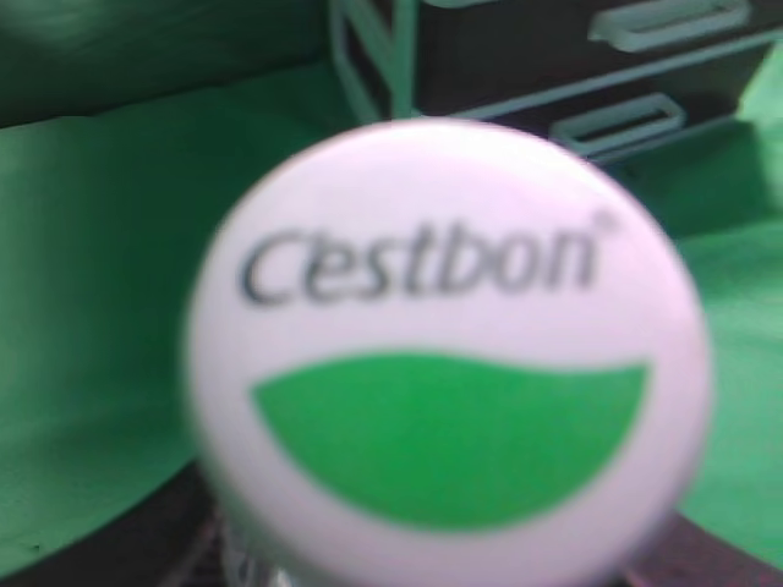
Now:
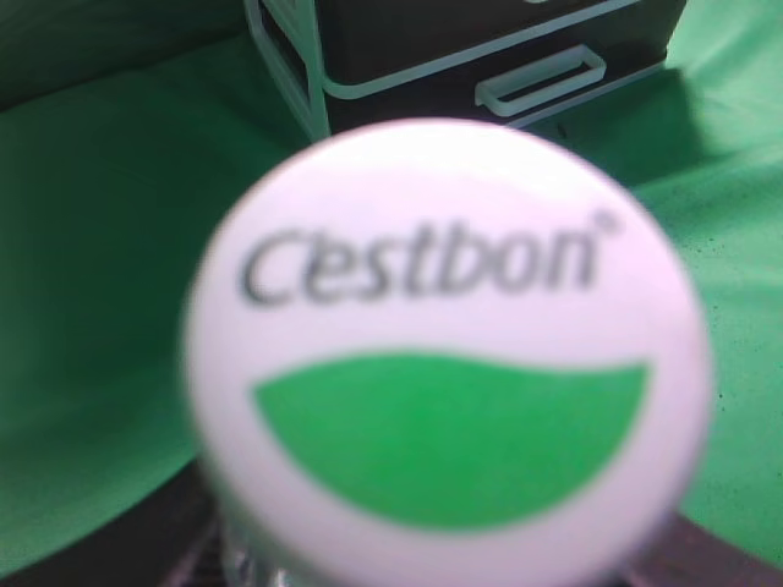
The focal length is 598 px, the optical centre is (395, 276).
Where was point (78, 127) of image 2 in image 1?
[163, 137]
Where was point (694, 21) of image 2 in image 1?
[768, 75]
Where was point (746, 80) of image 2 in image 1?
out of view
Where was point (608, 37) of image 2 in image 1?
[685, 87]
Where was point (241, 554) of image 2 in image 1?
on the gripper
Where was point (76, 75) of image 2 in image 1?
[165, 87]
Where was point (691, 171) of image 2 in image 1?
[762, 224]
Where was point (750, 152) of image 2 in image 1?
out of view
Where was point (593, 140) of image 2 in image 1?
[663, 185]
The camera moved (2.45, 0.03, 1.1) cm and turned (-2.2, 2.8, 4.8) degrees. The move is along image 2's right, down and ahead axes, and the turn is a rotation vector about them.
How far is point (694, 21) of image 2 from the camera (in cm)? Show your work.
Same point in image 1: (768, 75)
Lens distortion: small
Corrected for the turn = (768, 75) rotated by (2.2, -2.8, -4.8) degrees = (715, 26)
Shift in x = 715 - 694 = 21 px
Pixels from centre = 715 - 395 = 320 px
Depth = (focal length * move right - pixels from centre * move ahead) / shift = (598 * 2.45 - 320 * 1.1) / 21 = (1465.1 - 352) / 21 = 1113.1 / 21 = 53.0 cm
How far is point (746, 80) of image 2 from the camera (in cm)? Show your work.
Same point in image 1: out of view, so can't triangulate
Depth by eye ≈ 49.0 cm
